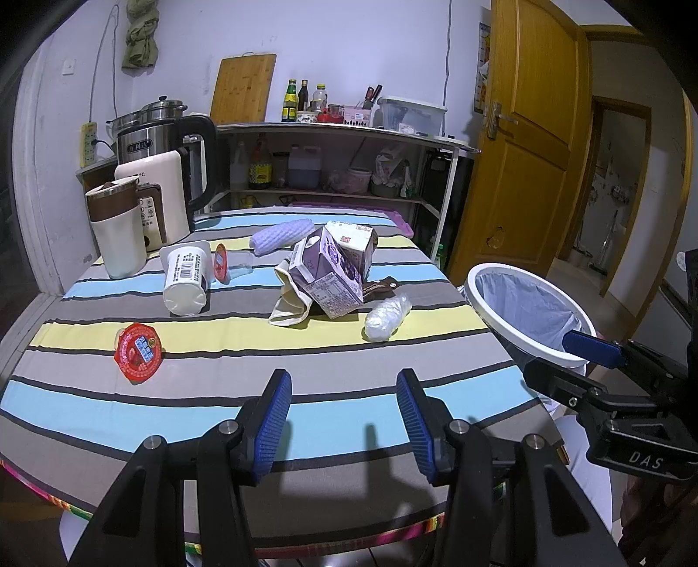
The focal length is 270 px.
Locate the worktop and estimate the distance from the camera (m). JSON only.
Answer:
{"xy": [218, 393], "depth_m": 0.172}

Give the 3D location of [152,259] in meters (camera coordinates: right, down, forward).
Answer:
(-0.285, -0.064, 0.318)

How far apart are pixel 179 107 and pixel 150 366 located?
116.7cm

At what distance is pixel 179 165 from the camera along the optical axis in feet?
1.062

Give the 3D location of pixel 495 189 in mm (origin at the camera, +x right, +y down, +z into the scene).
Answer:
(651, -490, 961)

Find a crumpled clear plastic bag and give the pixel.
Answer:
[388,316]

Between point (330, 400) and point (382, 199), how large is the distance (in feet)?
3.734

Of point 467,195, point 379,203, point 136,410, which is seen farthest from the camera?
point 379,203

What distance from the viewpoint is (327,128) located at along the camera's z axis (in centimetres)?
80.8

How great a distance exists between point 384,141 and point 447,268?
0.681m

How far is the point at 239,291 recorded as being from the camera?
0.277 m

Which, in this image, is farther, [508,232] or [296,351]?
[508,232]

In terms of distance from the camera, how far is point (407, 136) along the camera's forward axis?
0.818 metres

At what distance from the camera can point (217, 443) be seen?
0.212ft

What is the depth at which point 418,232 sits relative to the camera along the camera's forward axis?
1314mm

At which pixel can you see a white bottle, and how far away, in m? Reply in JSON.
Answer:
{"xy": [186, 279], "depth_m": 0.214}

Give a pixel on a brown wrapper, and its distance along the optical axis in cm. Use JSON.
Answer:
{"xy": [382, 286], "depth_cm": 28.8}

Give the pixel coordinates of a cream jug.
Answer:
[116, 231]

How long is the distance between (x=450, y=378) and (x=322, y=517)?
0.146 meters

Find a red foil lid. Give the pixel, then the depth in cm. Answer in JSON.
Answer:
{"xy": [138, 351], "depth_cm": 15.9}

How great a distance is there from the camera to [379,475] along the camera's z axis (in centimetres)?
13.8

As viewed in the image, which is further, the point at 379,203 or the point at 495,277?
the point at 379,203

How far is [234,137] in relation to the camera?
97.7 centimetres
